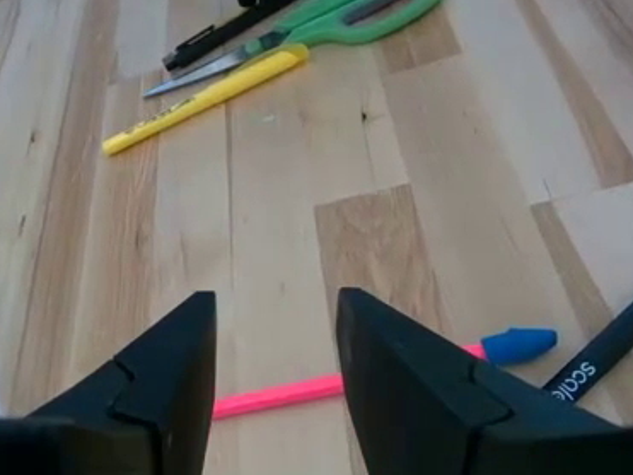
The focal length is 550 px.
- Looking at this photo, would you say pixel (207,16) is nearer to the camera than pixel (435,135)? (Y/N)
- N
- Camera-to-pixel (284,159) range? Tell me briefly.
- Around 295 mm.
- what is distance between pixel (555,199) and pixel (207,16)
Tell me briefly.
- Roughly 265 mm.
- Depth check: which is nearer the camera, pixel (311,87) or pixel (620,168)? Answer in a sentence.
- Pixel (620,168) is nearer.
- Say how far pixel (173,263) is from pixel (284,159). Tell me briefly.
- Roughly 80 mm in a straight line.
